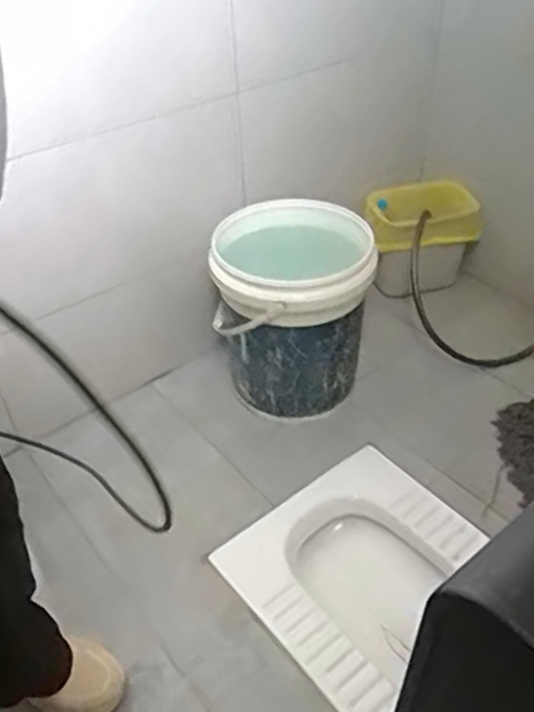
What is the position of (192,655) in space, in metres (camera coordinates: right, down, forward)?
(-0.115, 0.461, 0.995)

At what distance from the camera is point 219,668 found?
978 mm

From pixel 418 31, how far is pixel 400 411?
0.896 m

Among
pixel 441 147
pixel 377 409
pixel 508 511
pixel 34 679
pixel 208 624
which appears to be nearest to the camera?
pixel 34 679

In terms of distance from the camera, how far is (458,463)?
4.387ft

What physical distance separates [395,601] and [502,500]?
0.911 ft

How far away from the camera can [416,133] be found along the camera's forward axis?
1.644 m

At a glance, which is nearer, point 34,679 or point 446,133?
point 34,679

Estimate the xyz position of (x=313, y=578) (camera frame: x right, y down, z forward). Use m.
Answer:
(0.080, 0.385, 1.115)

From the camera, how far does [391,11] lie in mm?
1553

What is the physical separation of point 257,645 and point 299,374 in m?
0.490

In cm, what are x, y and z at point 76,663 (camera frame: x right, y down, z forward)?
(-27.2, 43.9, 92.4)

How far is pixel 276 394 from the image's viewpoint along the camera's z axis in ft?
4.223

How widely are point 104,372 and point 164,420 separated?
0.541 feet

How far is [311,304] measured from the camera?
1132mm

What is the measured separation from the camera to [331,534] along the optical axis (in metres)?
1.151

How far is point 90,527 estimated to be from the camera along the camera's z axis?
1.160 metres

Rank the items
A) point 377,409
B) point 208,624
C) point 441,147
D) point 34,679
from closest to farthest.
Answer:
point 34,679
point 208,624
point 377,409
point 441,147

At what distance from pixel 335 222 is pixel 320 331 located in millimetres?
241

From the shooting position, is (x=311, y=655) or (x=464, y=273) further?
(x=464, y=273)

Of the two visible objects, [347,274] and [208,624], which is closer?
[208,624]

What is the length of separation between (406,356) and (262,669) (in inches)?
30.54

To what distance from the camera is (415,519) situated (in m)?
1.183
